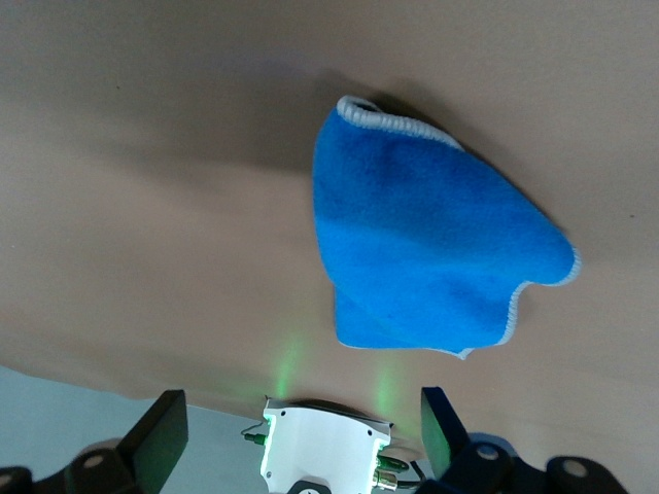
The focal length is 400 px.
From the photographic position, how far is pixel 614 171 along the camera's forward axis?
0.530 feet

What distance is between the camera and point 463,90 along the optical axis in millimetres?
148

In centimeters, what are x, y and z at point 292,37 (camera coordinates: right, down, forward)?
(-1.4, -7.7, 14.4)

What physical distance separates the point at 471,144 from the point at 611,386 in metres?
0.274

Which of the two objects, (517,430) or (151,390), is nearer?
(517,430)

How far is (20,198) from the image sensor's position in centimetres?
26.8

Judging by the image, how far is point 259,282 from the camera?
0.295 meters

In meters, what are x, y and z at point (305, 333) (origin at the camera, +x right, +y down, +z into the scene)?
(-0.024, 0.076, 0.355)

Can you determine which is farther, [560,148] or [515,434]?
[515,434]

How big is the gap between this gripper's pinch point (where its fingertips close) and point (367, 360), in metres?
0.221

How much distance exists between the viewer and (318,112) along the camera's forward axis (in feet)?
0.553

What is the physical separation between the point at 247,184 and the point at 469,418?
39.0 cm

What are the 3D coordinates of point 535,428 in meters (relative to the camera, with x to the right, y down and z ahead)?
(0.227, 0.200, 0.439)

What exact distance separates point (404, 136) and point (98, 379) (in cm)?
76.9

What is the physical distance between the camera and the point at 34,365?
2.406 ft

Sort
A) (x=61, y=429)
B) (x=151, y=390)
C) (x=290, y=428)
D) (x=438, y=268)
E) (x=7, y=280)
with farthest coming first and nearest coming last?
(x=61, y=429) → (x=151, y=390) → (x=290, y=428) → (x=7, y=280) → (x=438, y=268)

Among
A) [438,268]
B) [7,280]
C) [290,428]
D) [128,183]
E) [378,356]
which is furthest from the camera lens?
[290,428]

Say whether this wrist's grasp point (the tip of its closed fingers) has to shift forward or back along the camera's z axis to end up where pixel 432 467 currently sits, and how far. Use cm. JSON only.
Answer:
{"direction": "back", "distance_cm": 3.3}

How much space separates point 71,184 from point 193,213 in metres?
0.078

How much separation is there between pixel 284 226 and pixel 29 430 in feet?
2.961

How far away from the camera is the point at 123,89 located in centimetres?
17.8

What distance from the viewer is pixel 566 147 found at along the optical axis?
0.517 feet

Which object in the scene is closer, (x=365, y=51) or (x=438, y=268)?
(x=365, y=51)

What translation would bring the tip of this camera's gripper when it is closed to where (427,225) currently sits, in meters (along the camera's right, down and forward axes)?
(0.051, -0.069, 0.004)

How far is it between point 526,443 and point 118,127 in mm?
545

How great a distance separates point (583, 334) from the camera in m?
0.265

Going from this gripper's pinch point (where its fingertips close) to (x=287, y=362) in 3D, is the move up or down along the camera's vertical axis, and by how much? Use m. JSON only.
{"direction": "down", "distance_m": 0.062}
